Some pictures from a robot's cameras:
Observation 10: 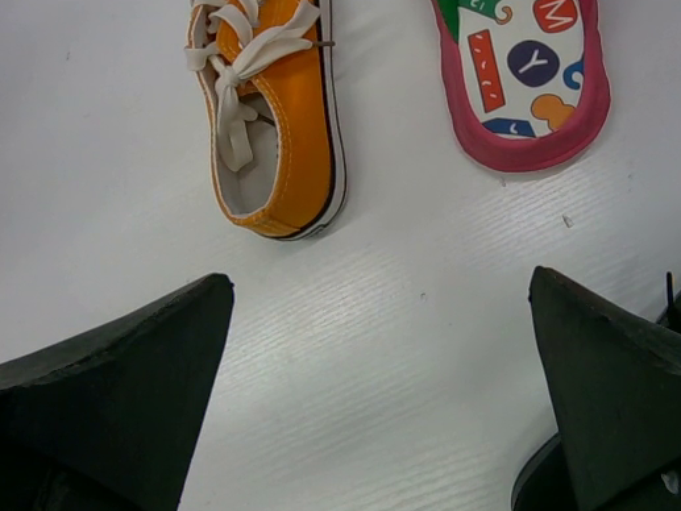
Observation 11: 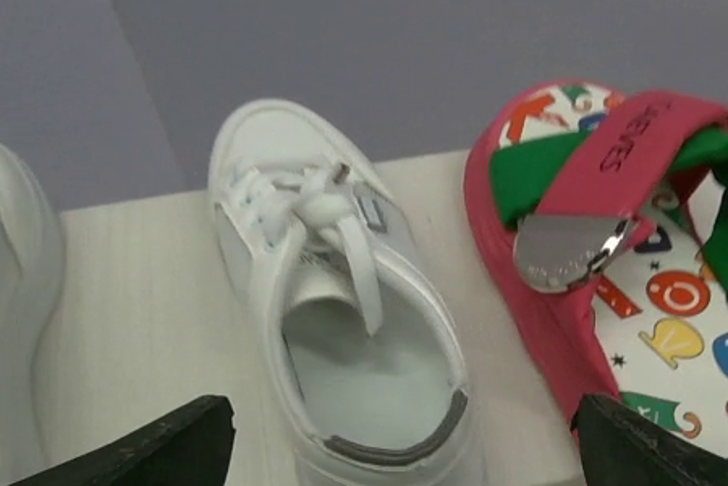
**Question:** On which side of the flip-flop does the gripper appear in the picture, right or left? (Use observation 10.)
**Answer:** left

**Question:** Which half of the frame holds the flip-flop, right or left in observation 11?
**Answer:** right

